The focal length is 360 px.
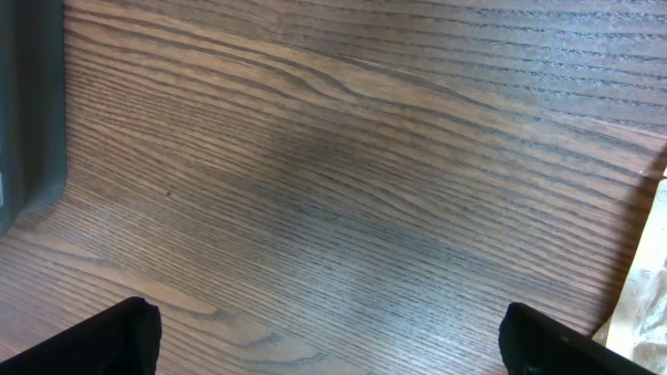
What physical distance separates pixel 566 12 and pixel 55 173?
287mm

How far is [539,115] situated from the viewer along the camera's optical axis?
152 millimetres

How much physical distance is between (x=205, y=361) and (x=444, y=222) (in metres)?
0.189

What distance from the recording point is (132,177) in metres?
0.219

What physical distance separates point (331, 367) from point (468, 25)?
196mm

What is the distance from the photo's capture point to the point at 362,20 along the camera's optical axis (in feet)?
0.528

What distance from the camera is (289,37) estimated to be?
0.562 feet

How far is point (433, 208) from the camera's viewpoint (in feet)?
0.571

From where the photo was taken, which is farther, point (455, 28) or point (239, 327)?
point (239, 327)

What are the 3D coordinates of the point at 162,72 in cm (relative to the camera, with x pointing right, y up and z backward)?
(-9.4, 6.3, -19.5)

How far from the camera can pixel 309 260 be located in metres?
0.200

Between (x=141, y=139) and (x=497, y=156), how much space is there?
0.193 metres

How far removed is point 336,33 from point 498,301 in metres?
0.150

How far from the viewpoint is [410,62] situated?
160mm

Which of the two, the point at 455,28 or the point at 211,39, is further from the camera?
the point at 211,39

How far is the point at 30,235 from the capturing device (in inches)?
10.22

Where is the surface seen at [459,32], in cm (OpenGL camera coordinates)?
(5.3, 6.5, -15.2)

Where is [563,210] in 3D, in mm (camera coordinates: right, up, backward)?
(101, -10, -158)

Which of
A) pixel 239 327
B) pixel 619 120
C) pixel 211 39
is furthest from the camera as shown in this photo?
pixel 239 327

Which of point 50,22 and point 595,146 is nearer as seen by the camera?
point 595,146

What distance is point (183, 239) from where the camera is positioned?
0.723 ft

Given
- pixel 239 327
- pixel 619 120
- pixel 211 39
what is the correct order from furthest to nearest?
pixel 239 327, pixel 211 39, pixel 619 120

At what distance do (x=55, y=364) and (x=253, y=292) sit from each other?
0.517 feet
